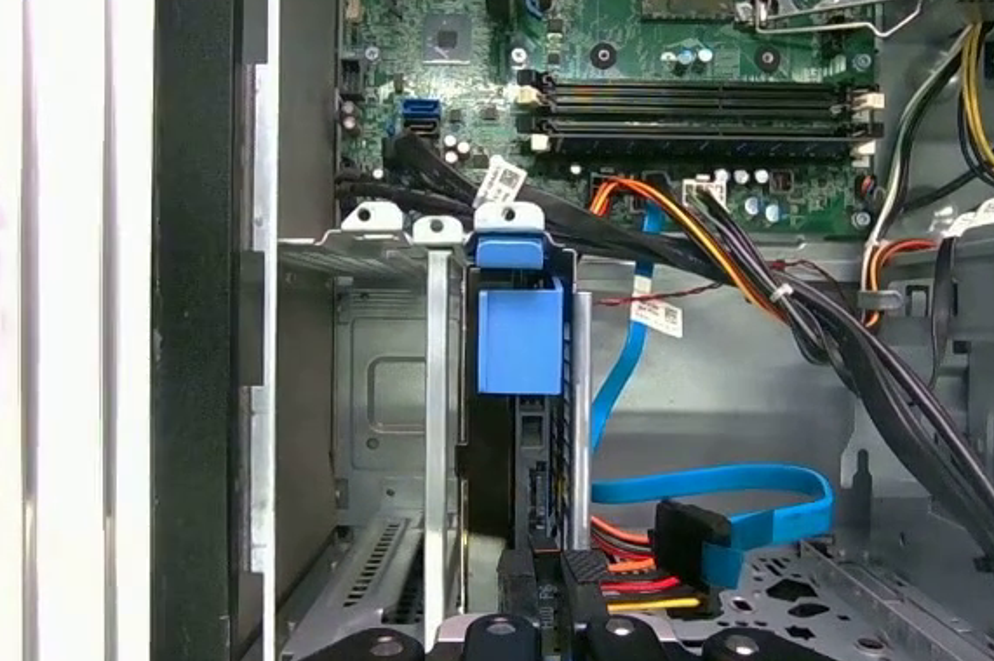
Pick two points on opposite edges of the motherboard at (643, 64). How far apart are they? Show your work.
True size ~ 24.4 cm
Opposite edges: (342, 64), (874, 64)
Size in pixels = 874 - 342 = 532 px
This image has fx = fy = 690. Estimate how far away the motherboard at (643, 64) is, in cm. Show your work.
Distance = focal length * true size / size in pixels = 690 * 24.4 / 532 = 31.6 cm
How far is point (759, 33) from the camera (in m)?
0.315
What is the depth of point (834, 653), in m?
0.231
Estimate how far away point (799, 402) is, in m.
0.334
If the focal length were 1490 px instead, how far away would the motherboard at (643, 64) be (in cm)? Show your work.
Distance = focal length * true size / size in pixels = 1490 * 24.4 / 532 = 68.3 cm
